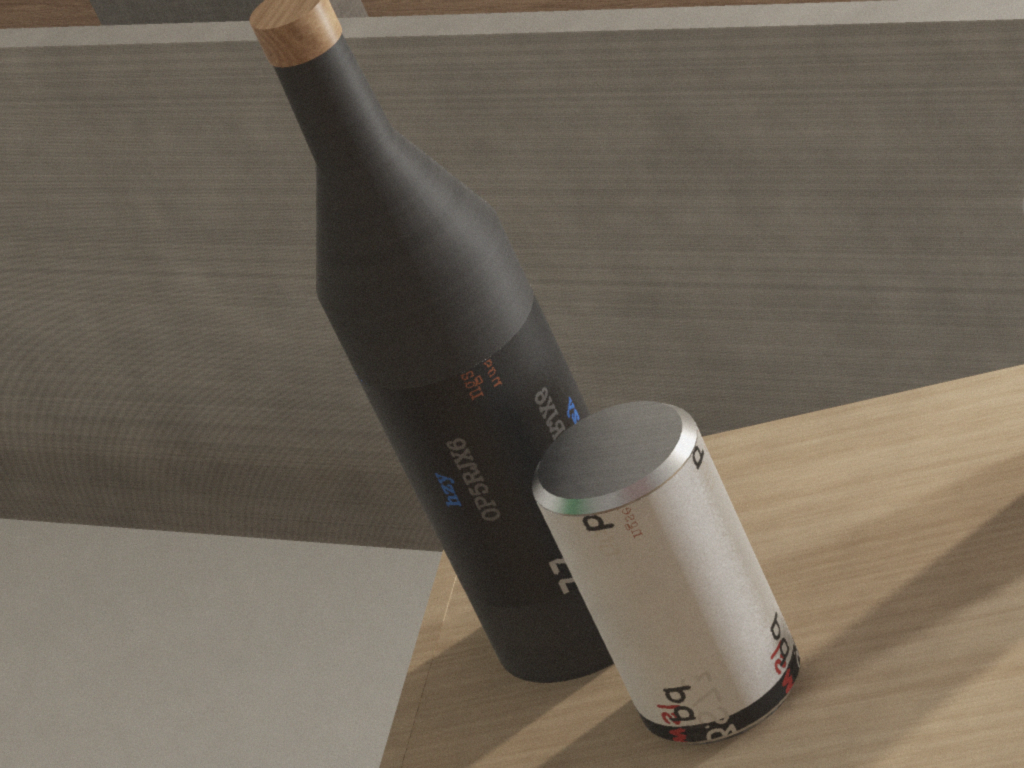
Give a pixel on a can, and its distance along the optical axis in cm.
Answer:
(667, 572), 153.2 cm

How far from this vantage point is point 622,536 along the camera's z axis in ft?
4.997

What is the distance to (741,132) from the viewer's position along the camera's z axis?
2163mm

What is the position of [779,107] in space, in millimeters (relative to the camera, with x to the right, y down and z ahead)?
(138, -143, 2136)

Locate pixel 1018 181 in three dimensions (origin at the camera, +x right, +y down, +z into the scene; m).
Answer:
(0.254, -0.102, 2.079)

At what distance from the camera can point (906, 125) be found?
2095mm

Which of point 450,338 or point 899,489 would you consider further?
point 899,489

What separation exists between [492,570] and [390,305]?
0.129 meters

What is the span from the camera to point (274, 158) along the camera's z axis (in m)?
2.386

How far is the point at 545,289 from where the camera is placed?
7.652 feet

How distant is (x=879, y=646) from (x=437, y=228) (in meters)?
0.235

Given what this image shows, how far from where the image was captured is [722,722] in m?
1.569

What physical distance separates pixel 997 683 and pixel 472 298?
0.244 metres

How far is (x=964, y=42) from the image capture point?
6.682 ft

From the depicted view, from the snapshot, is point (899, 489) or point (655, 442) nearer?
point (655, 442)

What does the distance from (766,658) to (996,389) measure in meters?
0.196

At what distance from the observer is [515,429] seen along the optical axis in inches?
62.60

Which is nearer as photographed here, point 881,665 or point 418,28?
point 881,665
